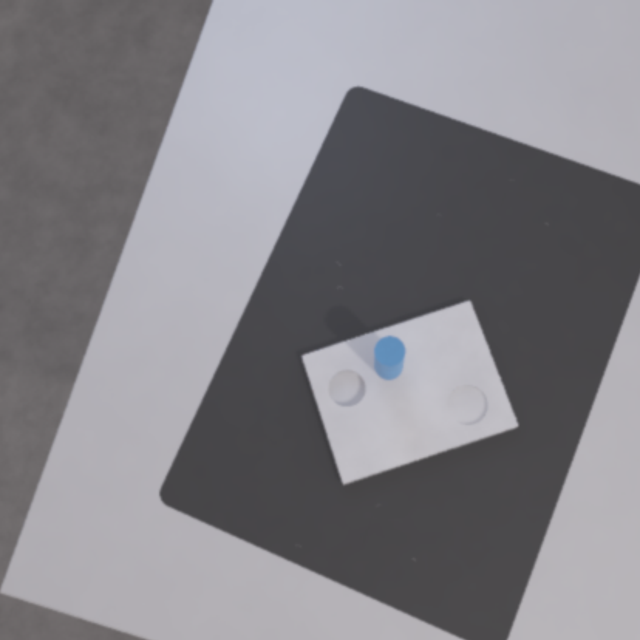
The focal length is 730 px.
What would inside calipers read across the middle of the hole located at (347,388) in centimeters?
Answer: 3.3
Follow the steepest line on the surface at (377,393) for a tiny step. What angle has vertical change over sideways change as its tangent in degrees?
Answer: 0
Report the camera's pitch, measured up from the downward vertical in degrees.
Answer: 17
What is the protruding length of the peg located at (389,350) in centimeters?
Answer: 5.5
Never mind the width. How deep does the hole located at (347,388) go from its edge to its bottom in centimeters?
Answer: 0.9
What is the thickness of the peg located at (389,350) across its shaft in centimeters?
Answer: 2.5
